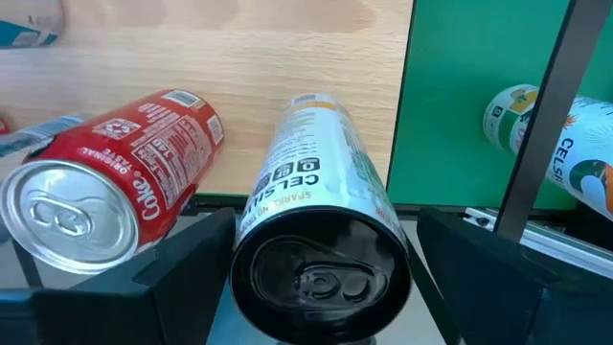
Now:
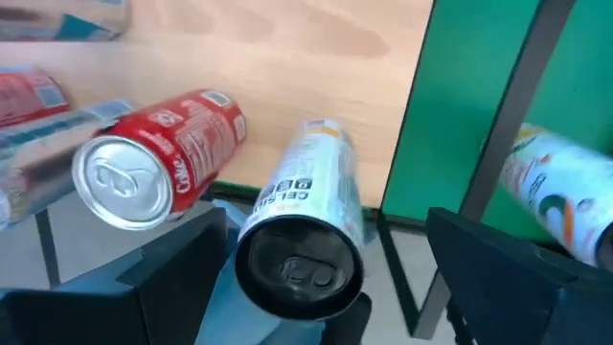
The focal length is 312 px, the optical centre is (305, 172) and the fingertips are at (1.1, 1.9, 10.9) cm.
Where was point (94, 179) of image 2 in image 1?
[32, 218]
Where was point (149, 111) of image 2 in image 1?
[95, 122]
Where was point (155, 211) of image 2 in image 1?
[119, 246]
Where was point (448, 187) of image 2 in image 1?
[455, 167]
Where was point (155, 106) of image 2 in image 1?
[104, 116]
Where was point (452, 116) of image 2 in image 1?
[452, 88]
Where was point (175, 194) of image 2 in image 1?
[142, 222]
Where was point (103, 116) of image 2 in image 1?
[44, 136]
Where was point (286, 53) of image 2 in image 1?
[258, 35]
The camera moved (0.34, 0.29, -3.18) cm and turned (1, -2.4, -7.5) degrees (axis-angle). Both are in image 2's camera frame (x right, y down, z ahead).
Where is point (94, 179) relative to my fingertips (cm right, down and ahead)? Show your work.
In image 1: (32, 218)
Lens distortion: small
With the camera's turn undone = (32, 218) rotated by (-1, 2.4, 7.5) degrees = (50, 188)
Shift in x = 50 - 94 = -44 px
Pixels from centre = 50 - 305 = -255 px
Depth = (focal length * move right - pixels from centre * move ahead) / shift = (312 * 0.34 - (-255) * (-3.18)) / (-44) = (106.08 - 810.9) / (-44) = -704.82 / (-44) = 16.0 cm
Right of the camera ≈ -11.0 cm
Down from the camera ≈ 0.4 cm
Offset = (right, down, depth) - fingertips = (-11.0, 0.4, 16.0) - (1.1, 1.9, 10.9) = (-12.1, -1.5, 5.1) cm
Between the fingers? no
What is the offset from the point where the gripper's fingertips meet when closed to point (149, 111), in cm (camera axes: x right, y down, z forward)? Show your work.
In image 1: (95, 122)
Lens distortion: small
With the camera's turn undone = (95, 122) rotated by (-1, 2.4, 7.5) degrees = (122, 103)
Shift in x = 122 - 149 = -27 px
Pixels from centre = 122 - 305 = -183 px
Depth = (focal length * move right - pixels from centre * move ahead) / shift = (312 * 0.34 - (-183) * (-3.18)) / (-27) = (106.08 - 581.94) / (-27) = -475.86 / (-27) = 17.6 cm
Right of the camera = (x - centre x) * depth / focal length = (149 - 305) * 17.6 / 312 = -8.8 cm
Down from the camera = (y - centre y) * depth / focal length = (111 - 172) * 17.6 / 312 = -3.4 cm
Offset = (right, down, depth) - fingertips = (-8.8, -3.4, 17.6) - (1.1, 1.9, 10.9) = (-9.9, -5.3, 6.7) cm
Between the fingers? no
